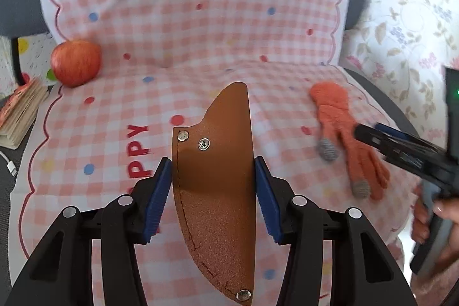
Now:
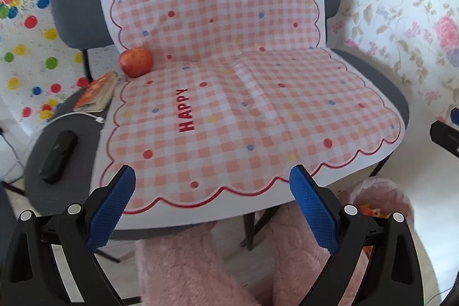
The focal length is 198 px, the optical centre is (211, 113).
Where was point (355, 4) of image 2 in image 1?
[367, 18]
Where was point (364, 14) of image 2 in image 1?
[375, 31]
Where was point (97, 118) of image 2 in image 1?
[9, 164]
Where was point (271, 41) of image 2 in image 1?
[276, 48]
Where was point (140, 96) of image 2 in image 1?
[71, 129]
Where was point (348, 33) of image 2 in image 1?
[353, 48]
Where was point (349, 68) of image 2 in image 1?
[369, 99]
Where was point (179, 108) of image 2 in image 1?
[130, 172]
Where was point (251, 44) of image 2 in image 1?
[249, 50]
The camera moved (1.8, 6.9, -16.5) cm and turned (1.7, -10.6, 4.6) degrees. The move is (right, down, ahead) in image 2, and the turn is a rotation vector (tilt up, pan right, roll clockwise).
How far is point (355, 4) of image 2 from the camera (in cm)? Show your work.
Same point in image 1: (367, 18)
Lens distortion: too large to triangulate
Estimated depth ≈ 53.3 cm
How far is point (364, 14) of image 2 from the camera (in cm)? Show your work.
Same point in image 1: (375, 31)
Lens distortion: too large to triangulate
Estimated depth ≈ 51.9 cm
